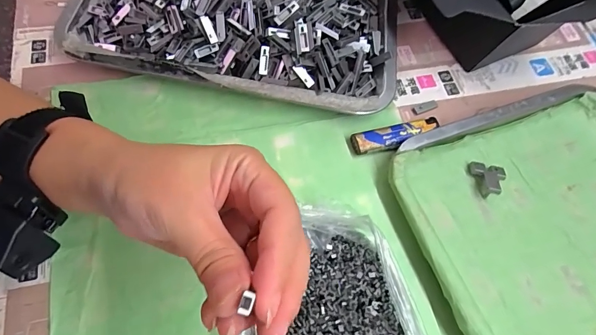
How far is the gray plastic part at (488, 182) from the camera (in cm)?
30.2
